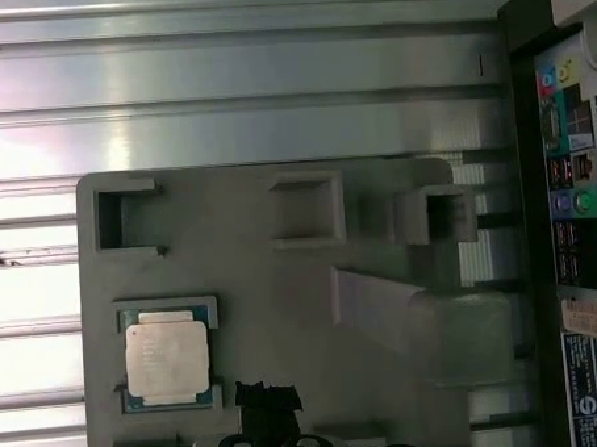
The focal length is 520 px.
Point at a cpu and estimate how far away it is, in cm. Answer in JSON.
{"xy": [167, 360], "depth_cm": 27.5}
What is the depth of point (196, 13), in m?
0.31
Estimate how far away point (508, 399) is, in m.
0.31
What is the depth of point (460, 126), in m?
0.31
